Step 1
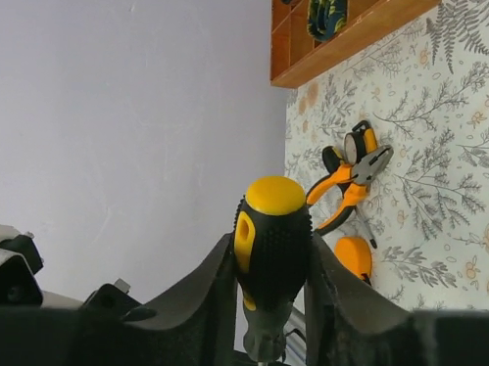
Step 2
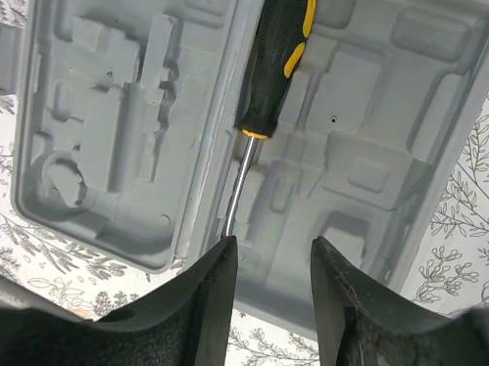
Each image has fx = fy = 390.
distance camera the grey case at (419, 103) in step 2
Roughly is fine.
194 millimetres
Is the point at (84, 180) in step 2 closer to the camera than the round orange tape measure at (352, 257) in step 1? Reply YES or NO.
YES
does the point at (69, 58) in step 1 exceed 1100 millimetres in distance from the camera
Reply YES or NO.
NO
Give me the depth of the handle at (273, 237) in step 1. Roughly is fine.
116 millimetres
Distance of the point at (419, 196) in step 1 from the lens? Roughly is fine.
363 millimetres
